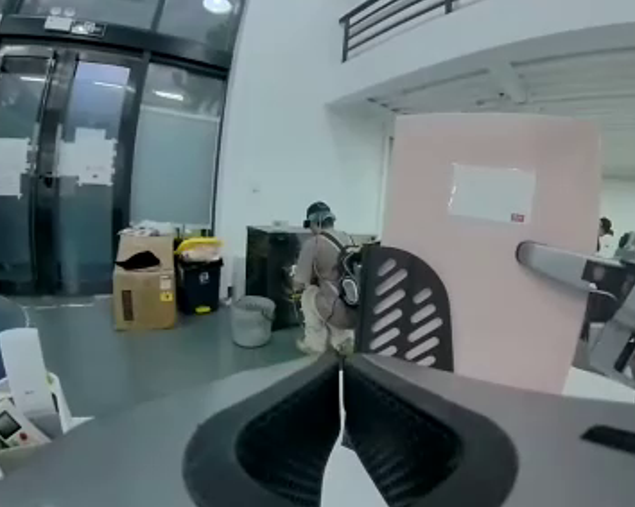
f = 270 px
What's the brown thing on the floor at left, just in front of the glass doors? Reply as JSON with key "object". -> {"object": "cardboard box"}
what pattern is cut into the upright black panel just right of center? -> two columns of slanted slots
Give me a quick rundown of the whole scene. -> Indoor workspace with white walls, a grey floor, dark-framed glass doors on the left and a railed upper level at top right. Someone with a backpack is crouched facing away near the middle, with a box and bins along the wall to their left. A pink partition stands on the right, and black gripper fingers are in the foreground.
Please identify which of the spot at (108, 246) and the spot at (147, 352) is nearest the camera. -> The spot at (147, 352).
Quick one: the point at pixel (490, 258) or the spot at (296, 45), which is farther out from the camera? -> The spot at (296, 45).
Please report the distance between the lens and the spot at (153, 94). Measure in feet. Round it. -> 8 ft.
